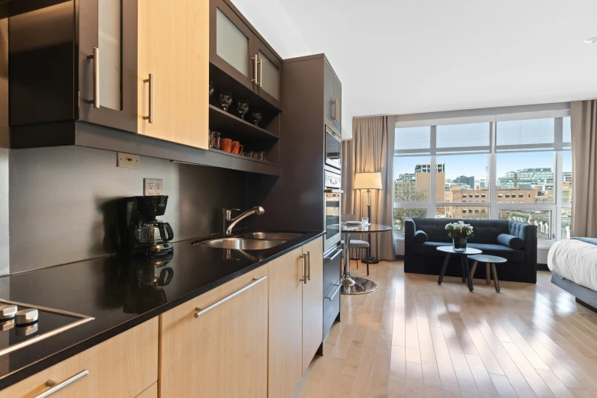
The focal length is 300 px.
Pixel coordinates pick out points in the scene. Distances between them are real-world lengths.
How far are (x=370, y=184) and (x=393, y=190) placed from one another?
90 centimetres

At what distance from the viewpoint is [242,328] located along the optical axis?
1069mm

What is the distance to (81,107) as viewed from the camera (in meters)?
0.82

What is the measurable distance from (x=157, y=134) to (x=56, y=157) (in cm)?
36

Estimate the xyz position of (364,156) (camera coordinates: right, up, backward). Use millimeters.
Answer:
(1230, 794, -5676)

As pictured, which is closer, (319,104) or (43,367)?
(43,367)

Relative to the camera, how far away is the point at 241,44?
5.51 feet

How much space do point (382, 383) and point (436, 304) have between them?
165cm

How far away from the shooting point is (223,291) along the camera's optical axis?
0.97 m

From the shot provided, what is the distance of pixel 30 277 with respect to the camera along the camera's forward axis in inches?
36.0

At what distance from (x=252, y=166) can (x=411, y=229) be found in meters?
3.39

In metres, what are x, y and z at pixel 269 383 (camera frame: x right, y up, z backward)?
(-0.13, -0.80, -1.31)

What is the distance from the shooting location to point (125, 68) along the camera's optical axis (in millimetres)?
953

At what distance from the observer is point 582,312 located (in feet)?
9.64

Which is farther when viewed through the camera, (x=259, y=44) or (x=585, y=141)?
(x=585, y=141)

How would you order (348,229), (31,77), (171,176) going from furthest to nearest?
(348,229) > (171,176) > (31,77)

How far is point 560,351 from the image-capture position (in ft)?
7.18

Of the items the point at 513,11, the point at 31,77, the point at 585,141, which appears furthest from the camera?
the point at 585,141

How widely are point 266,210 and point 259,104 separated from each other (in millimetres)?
756

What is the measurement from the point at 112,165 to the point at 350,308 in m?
2.53

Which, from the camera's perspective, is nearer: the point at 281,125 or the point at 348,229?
the point at 281,125

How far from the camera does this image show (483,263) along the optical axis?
4.21 meters

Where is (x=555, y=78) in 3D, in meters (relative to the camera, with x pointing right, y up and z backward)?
(3.25, 1.53, -3.82)
